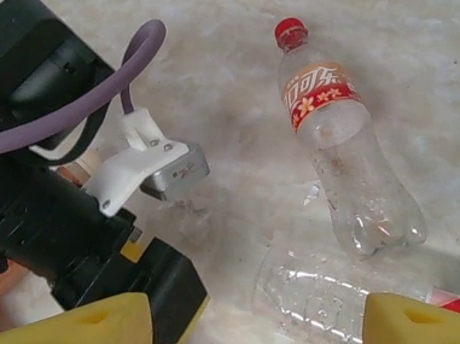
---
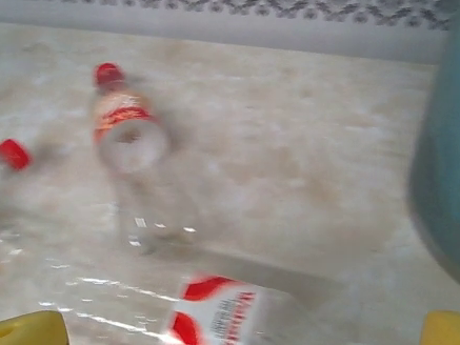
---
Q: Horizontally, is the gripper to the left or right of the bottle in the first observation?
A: Left
